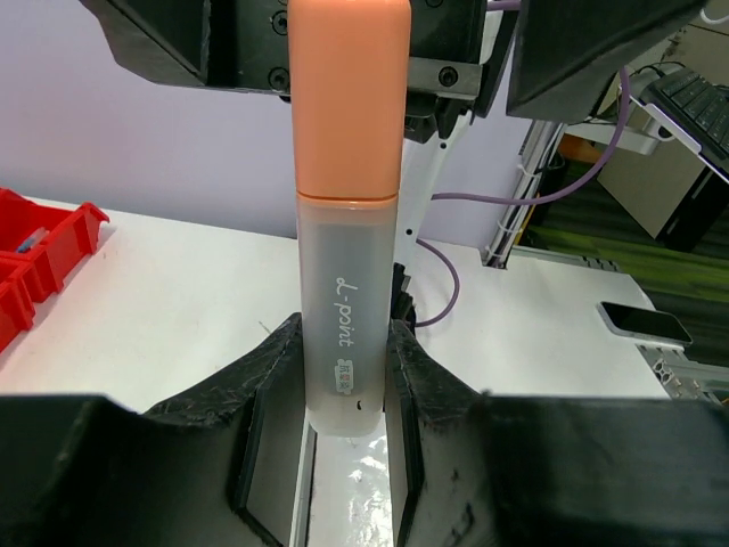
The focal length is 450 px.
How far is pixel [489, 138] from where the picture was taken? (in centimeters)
71.6 centimetres

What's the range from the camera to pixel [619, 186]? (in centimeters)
339.9 centimetres

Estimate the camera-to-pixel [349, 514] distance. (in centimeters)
42.8 centimetres

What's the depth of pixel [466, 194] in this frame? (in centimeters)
76.8 centimetres

